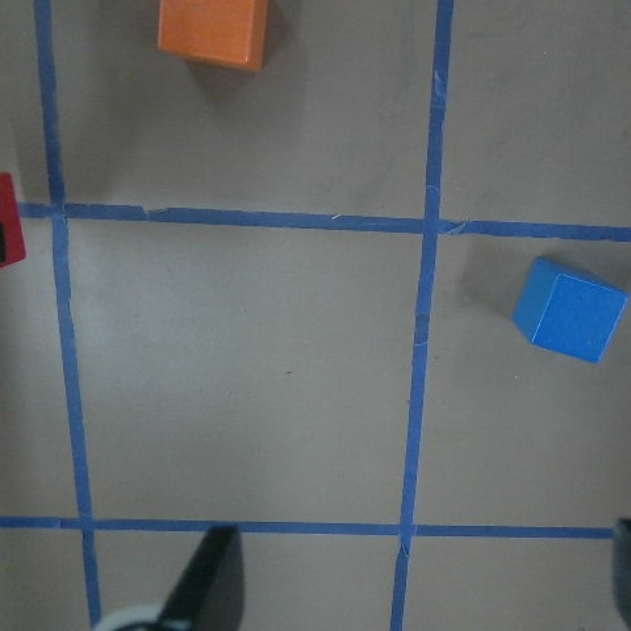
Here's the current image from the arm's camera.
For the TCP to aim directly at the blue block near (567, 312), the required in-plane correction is ten centimetres to the right and four centimetres up.
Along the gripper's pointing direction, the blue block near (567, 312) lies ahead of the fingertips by twenty-two centimetres.
